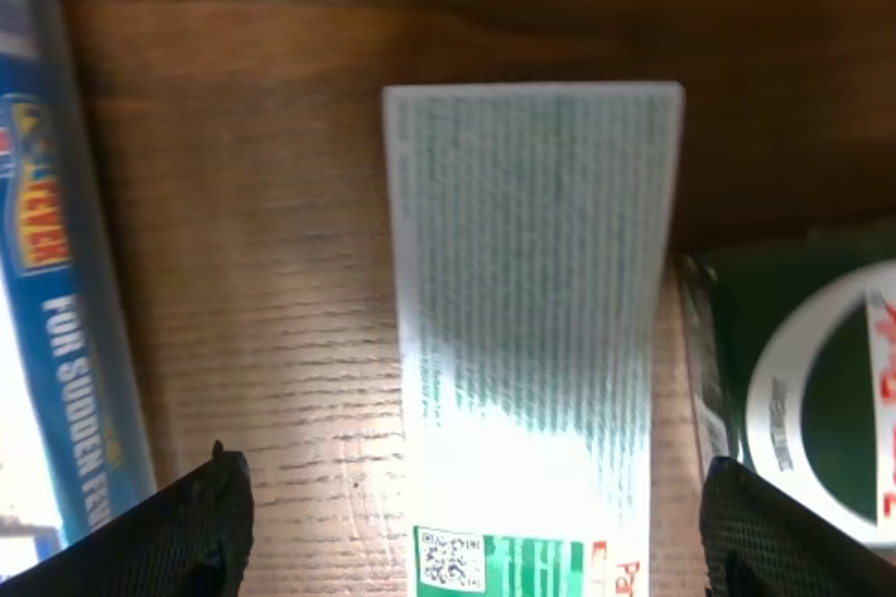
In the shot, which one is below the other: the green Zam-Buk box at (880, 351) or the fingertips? the fingertips
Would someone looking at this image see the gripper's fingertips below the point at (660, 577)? no
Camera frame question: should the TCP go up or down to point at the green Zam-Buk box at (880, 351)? up
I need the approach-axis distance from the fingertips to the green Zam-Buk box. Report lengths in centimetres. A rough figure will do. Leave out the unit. 2
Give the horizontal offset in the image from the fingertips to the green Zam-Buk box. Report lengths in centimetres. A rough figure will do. 7 to the right
